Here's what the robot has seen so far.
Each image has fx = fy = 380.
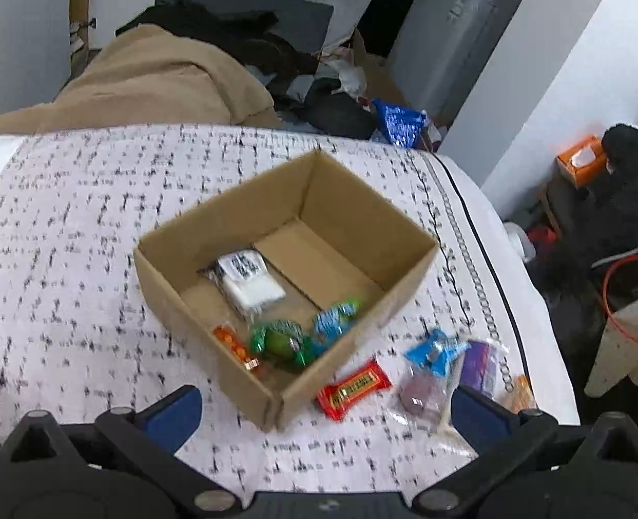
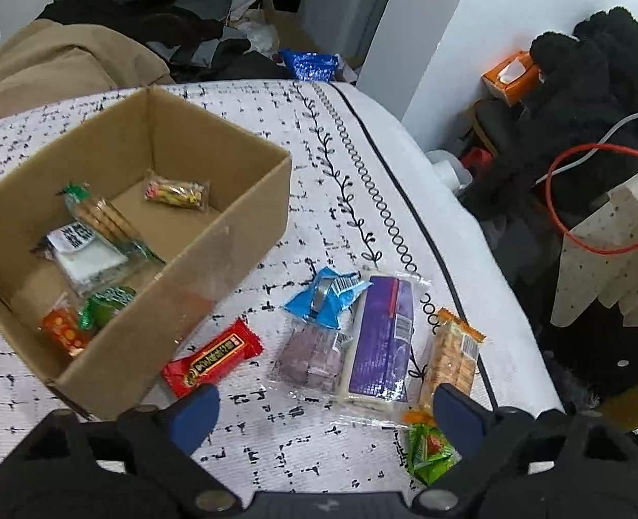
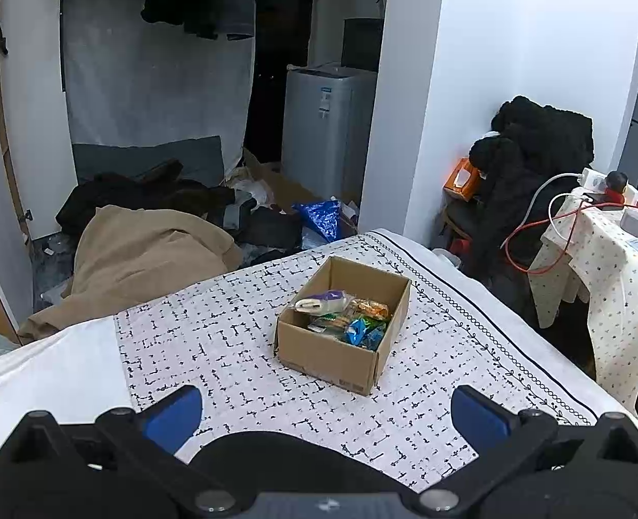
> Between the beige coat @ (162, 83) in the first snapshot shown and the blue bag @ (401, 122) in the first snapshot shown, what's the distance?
The vector from the beige coat @ (162, 83) in the first snapshot shown to the blue bag @ (401, 122) in the first snapshot shown has a length of 0.760 metres.
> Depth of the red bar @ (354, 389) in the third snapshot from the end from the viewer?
The image puts the red bar @ (354, 389) in the third snapshot from the end at a depth of 0.305 metres.
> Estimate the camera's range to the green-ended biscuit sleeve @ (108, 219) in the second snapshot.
In camera coordinates, the green-ended biscuit sleeve @ (108, 219) in the second snapshot has a depth of 0.228 metres.
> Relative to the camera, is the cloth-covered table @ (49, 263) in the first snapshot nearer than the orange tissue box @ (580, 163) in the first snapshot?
Yes.
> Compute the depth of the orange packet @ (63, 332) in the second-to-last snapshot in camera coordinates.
The image puts the orange packet @ (63, 332) in the second-to-last snapshot at a depth of 0.207 metres.
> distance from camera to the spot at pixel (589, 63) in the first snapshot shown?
The distance between the lens and the spot at pixel (589, 63) in the first snapshot shown is 0.620 metres.
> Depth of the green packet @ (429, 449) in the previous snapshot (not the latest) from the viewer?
The green packet @ (429, 449) in the previous snapshot (not the latest) lies at roughly 0.235 metres from the camera.
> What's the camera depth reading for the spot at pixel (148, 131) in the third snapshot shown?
In camera coordinates, the spot at pixel (148, 131) in the third snapshot shown has a depth of 1.863 metres.
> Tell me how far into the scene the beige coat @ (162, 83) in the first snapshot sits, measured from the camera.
The scene depth at the beige coat @ (162, 83) in the first snapshot is 0.635 metres.
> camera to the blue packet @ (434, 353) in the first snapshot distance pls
In camera coordinates, the blue packet @ (434, 353) in the first snapshot has a depth of 0.337 metres.
